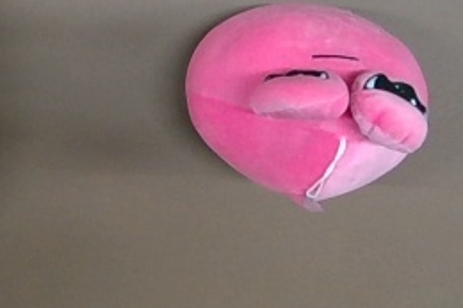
(1) What's the minimum gripper opening that fits around the small bright-pink plush toy located at (308, 97), in mm? Number only.
Solution: 169
